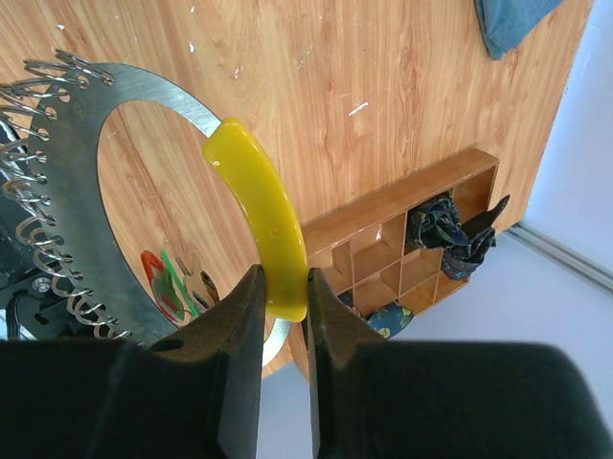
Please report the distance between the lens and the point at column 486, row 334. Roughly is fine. 657 millimeters.
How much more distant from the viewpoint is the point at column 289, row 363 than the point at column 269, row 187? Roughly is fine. 493 millimeters.
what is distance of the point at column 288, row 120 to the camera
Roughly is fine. 368 millimeters.
